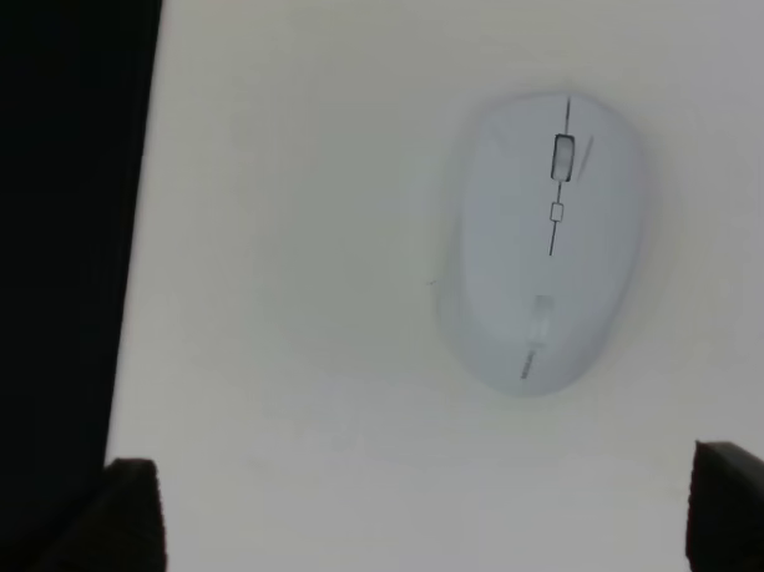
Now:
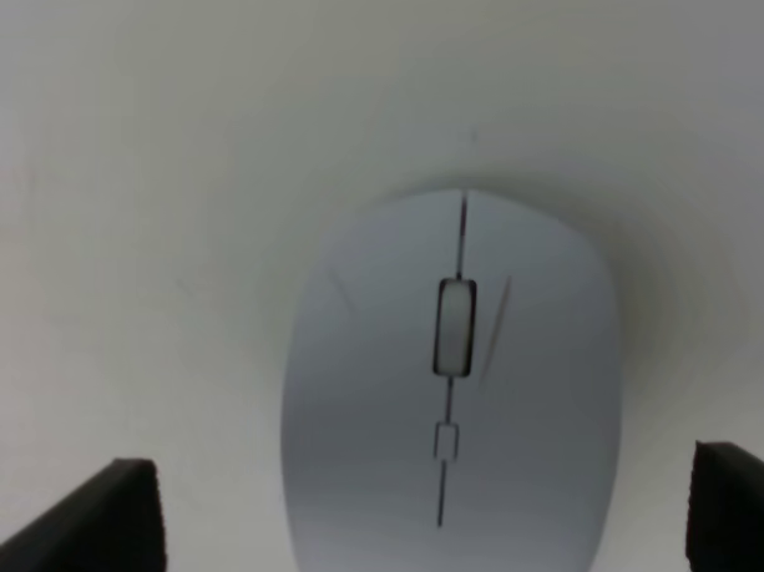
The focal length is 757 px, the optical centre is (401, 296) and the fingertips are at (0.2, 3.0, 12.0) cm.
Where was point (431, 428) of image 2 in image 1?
[549, 204]
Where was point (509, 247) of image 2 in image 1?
[590, 123]
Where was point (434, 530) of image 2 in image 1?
[545, 256]
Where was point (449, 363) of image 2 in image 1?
[559, 174]
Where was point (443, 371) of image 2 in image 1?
[556, 178]
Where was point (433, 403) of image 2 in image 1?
[550, 193]
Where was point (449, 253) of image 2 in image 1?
[560, 122]
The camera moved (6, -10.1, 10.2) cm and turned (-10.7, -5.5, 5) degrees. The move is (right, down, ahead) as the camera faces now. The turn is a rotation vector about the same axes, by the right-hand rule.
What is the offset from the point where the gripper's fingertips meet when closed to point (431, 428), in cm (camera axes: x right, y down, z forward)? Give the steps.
Match in image 1: (549, 204)
Lens distortion: small
Corrected for the turn = (549, 204) rotated by (10.7, 5.5, -5) degrees = (619, 34)
Disparity in y = 34 - 428 = -394 px
Pixels from centre = 34 - 296 = -262 px
Depth = (focal length * move down - pixels from centre * move ahead) / disparity = (757 * (-10.1) - (-262) * 10.2) / (-394) = (-7645.7 - (-2672.4)) / (-394) = -4973.3 / (-394) = 12.6 cm
Right of the camera = (x - centre x) * depth / focal length = (431 - 401) * 12.6 / 757 = 0.5 cm
Down from the camera = (y - centre y) * depth / focal length = (428 - 296) * 12.6 / 757 = 2.2 cm
From the fingertips = (right, down, depth) - fingertips = (0.5, 2.2, 12.6) - (0.2, 3.0, 12.0) = (0.3, -0.8, 0.6) cm
Between the fingers? maybe
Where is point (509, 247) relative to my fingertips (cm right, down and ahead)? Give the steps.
Match in image 1: (590, 123)
Lens distortion: small
Corrected for the turn = (590, 123) rotated by (10.7, 5.5, -5) degrees = (661, -63)
Disparity in y = -63 - 247 = -310 px
Pixels from centre = -63 - 296 = -359 px
Depth = (focal length * move down - pixels from centre * move ahead) / disparity = (757 * (-10.1) - (-359) * 10.2) / (-310) = (-7645.7 - (-3661.8)) / (-310) = -3983.9 / (-310) = 12.9 cm
Right of the camera = (x - centre x) * depth / focal length = (509 - 401) * 12.9 / 757 = 1.8 cm
Down from the camera = (y - centre y) * depth / focal length = (247 - 296) * 12.9 / 757 = -0.8 cm
From the fingertips = (right, down, depth) - fingertips = (1.8, -0.8, 12.9) - (0.2, 3.0, 12.0) = (1.6, -3.8, 0.9) cm
Between the fingers? no
